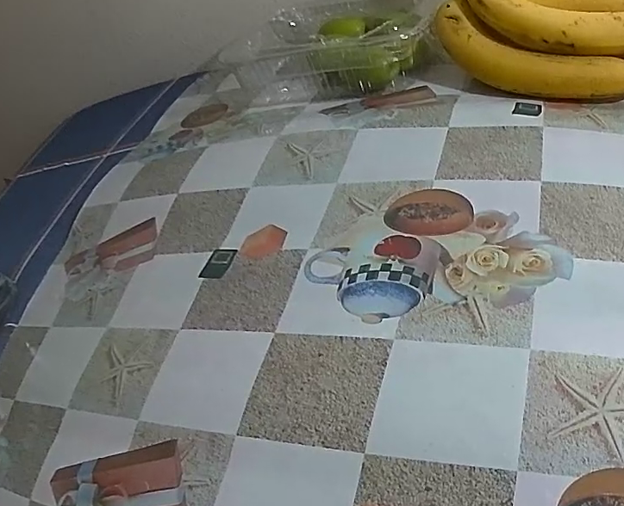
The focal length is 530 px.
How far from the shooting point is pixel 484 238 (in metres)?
0.28

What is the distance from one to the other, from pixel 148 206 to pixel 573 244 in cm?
31.2

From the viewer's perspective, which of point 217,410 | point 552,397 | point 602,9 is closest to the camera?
point 552,397

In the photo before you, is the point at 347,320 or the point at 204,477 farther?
the point at 347,320

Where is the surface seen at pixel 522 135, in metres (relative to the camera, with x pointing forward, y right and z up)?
(0.336, 0.136, 0.086)

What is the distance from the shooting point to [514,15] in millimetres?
356

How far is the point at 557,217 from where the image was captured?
27.8 cm

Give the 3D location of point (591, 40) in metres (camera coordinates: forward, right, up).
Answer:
(0.332, 0.189, 0.171)

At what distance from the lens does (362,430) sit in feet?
0.73

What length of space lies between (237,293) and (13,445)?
0.598 feet

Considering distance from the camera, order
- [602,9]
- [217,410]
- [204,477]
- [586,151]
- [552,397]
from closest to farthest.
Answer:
[552,397] < [204,477] < [217,410] < [586,151] < [602,9]

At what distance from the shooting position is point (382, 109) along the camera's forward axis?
0.41 metres

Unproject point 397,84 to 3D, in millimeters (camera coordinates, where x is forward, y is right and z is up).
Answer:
(440, 66, 148)

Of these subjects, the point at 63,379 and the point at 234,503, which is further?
the point at 63,379

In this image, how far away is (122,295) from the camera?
353 millimetres

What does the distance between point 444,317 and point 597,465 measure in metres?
0.10

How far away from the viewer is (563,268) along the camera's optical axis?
0.25m

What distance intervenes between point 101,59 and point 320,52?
1.277 ft

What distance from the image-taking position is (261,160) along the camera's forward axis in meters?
0.40

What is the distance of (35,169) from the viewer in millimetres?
622

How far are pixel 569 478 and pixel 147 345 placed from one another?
244mm

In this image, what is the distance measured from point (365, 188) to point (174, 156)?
199 millimetres

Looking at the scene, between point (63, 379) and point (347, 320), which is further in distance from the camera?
point (63, 379)
